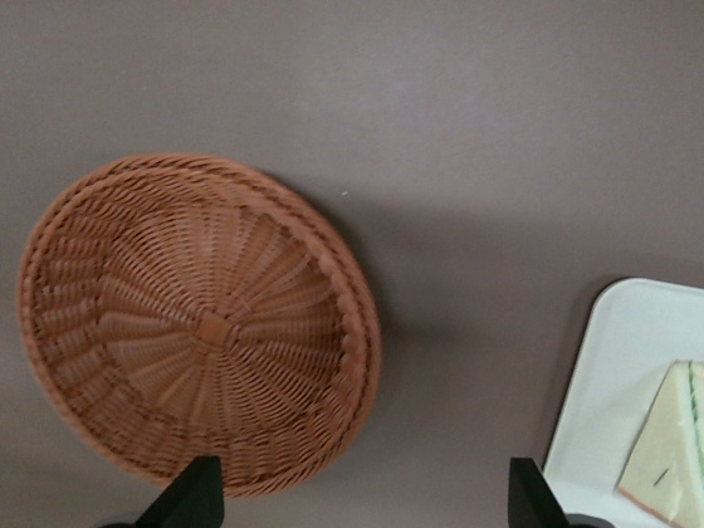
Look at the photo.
To bring the jaws onto the sandwich at (683,474) vertically in the wrist view, the gripper should travel 11.6 cm down.
The basket at (199,314) sits 31.2 cm from the gripper's fingertips.
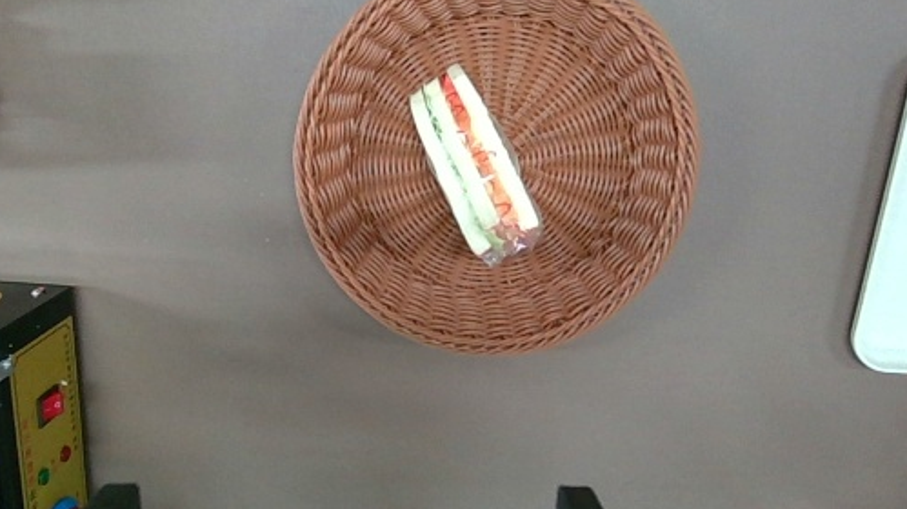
To bring the jaws onto the basket at (573,69) vertically in the wrist view, the gripper should travel 14.1 cm up.
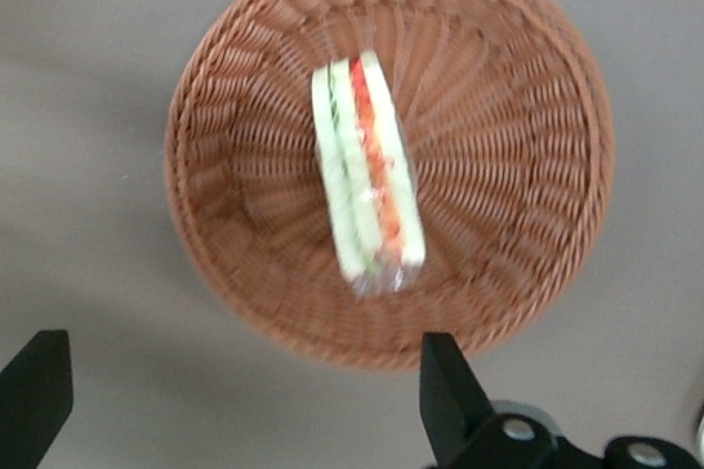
To bring the jaws onto the basket at (494,79) vertically in the wrist view, the gripper should travel 5.8 cm up.
